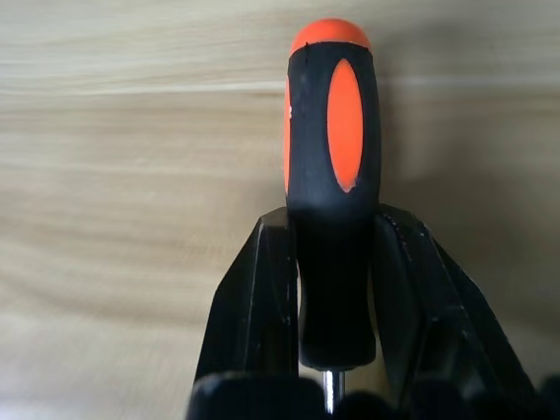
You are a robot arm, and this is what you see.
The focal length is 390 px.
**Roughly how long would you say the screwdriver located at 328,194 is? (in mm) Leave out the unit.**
84

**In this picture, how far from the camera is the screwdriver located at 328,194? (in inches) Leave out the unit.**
3.4

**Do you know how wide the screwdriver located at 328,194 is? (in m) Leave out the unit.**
0.021

